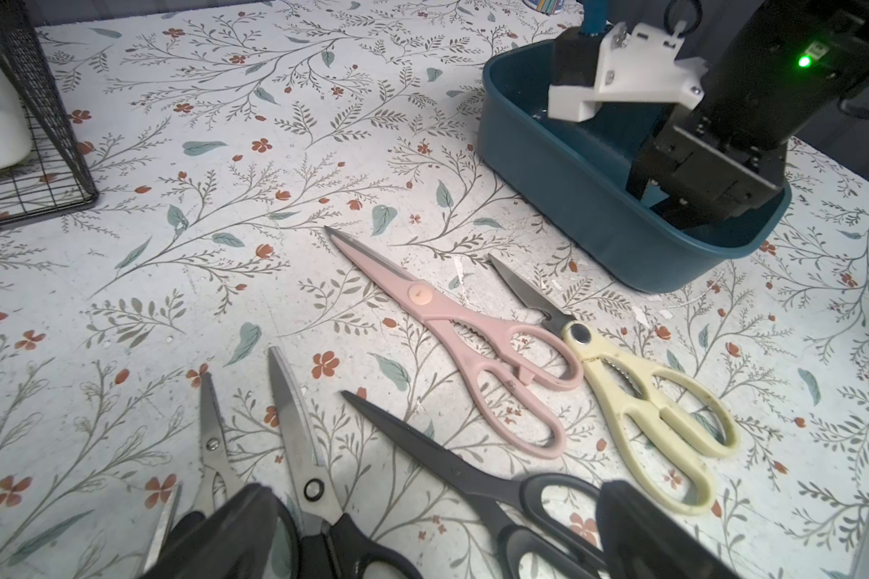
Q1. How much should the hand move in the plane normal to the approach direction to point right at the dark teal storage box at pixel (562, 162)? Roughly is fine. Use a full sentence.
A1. Aligning the claw with the dark teal storage box at pixel (562, 162) in the tool frame takes 95 mm to the right and 62 mm up.

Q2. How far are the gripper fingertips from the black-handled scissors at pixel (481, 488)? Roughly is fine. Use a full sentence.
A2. The gap from the gripper tips to the black-handled scissors at pixel (481, 488) is around 100 mm.

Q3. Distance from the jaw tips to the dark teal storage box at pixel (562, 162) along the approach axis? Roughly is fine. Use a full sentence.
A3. The axial distance from the jaws to the dark teal storage box at pixel (562, 162) is 203 mm.

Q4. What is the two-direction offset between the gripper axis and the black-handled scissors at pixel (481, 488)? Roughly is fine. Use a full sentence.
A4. The sideways and vertical offset from the gripper's axis to the black-handled scissors at pixel (481, 488) is 26 mm to the right and 77 mm down.

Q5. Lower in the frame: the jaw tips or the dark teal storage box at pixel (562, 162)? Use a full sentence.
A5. The jaw tips are lower in the frame.

